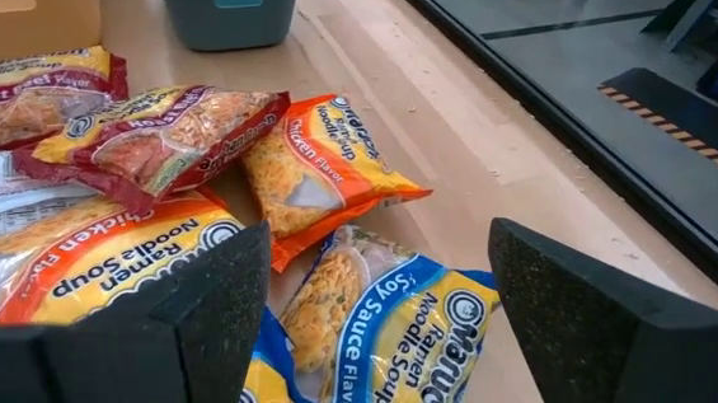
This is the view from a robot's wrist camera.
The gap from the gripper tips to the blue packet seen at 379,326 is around 11.0 centimeters.
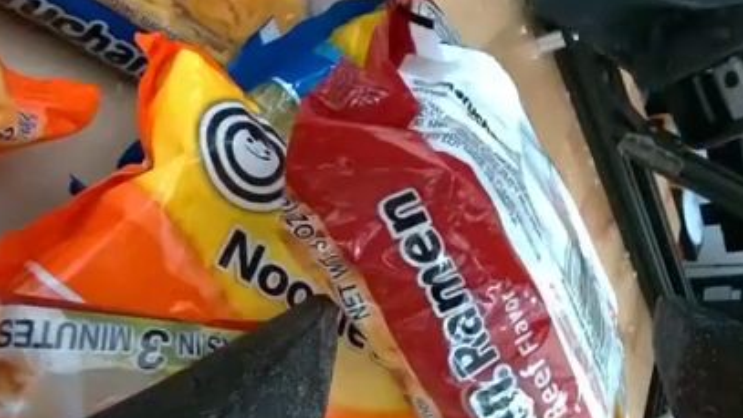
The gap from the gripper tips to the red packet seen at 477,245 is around 1.4 centimeters.
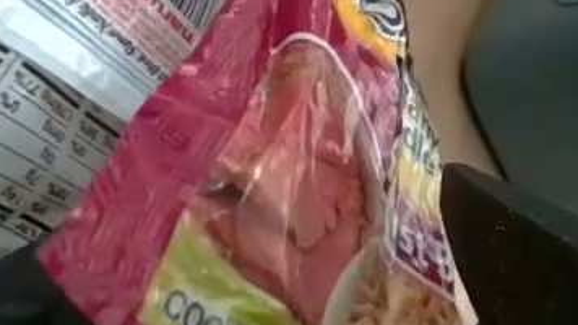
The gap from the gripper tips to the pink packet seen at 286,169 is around 3.1 centimeters.
